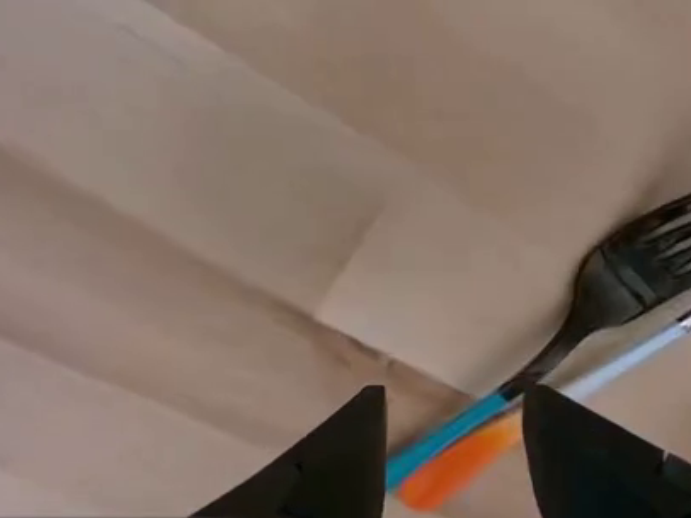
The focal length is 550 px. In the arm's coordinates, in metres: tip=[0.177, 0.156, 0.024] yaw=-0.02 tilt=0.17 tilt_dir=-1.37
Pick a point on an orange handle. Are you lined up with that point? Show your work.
Orange handle: at (443, 476)
Going straight down, the gripper lands at: (447, 312)
Offset right in the picture ≈ 0.000 m
Offset up in the picture ≈ -0.052 m
Picture right, in the arm's axes = (cos(yaw), sin(yaw)) = (cos(-0.02), sin(-0.02)) = (1.000, -0.020)
Picture up, in the arm's axes = (-sin(yaw), cos(yaw)) = (0.020, 1.000)
Move = offset right · picture right + offset up · picture up = 0.000 · (1.000, -0.020) + (-0.052) · (0.020, 1.000) = (-0.001, -0.052) m
Target = tip + move = (0.177, 0.156) + (-0.001, -0.052) = (0.176, 0.104) m
Length of the move = √((-0.001)² + (-0.052)²) = 0.052 m
Lined up (within 0.02 m)? 0.052 ≥ 0.02, so no
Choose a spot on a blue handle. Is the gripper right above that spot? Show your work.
Blue handle: at (402, 466)
Going straight down, the gripper lands at: (447, 312)
Offset right in the picture ≈ -0.011 m
Offset up in the picture ≈ -0.048 m
Picture right, in the arm's axes = (cos(yaw), sin(yaw)) = (cos(-0.02), sin(-0.02)) = (1.000, -0.020)
Picture up, in the arm's axes = (-sin(yaw), cos(yaw)) = (0.020, 1.000)
Move = offset right · picture right + offset up · picture up = -0.011 · (1.000, -0.020) + (-0.048) · (0.020, 1.000) = (-0.012, -0.048) m
Target = tip + move = (0.177, 0.156) + (-0.012, -0.048) = (0.165, 0.108) m
Length of the move = √((-0.012)² + (-0.048)²) = 0.049 m
Lined up (within 0.02 m)? 0.049 ≥ 0.02, so no
